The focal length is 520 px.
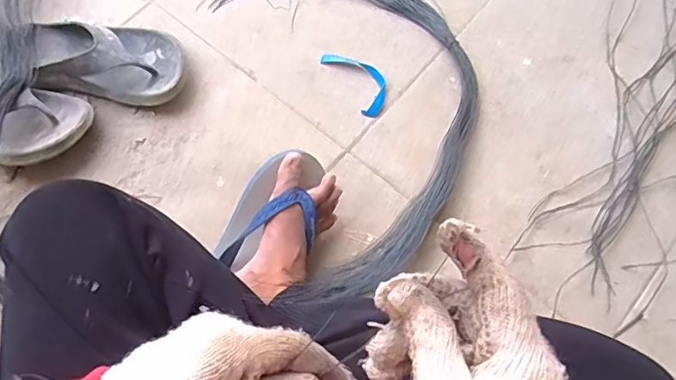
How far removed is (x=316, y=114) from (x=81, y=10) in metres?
0.418

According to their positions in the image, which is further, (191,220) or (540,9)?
(540,9)

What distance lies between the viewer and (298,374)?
0.297m

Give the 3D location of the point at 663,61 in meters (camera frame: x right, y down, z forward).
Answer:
(0.460, -0.182, 0.738)

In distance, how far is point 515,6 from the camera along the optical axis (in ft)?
2.602

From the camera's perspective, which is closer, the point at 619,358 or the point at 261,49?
the point at 619,358

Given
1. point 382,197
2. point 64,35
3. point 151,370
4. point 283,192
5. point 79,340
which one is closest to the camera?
point 151,370

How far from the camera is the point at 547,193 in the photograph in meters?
0.682

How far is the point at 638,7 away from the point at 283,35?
52.3 cm

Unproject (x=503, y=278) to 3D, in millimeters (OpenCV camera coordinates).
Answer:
(84, 45, 265)

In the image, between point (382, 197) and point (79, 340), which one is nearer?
point (79, 340)

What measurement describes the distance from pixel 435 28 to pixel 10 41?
0.602m

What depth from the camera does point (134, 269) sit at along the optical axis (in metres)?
0.470

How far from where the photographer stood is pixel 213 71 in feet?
2.539

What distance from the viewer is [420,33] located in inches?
30.64

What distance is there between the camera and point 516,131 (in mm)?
718

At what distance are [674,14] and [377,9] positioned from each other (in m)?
0.426

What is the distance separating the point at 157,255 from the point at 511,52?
0.566 metres

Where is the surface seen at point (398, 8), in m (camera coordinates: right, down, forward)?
(0.092, -0.275, 0.790)

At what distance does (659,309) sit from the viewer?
61.9 cm

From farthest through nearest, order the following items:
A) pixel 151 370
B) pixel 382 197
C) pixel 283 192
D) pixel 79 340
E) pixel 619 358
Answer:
pixel 382 197
pixel 283 192
pixel 79 340
pixel 619 358
pixel 151 370

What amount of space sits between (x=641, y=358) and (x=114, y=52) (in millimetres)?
700

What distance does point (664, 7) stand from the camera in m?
0.756
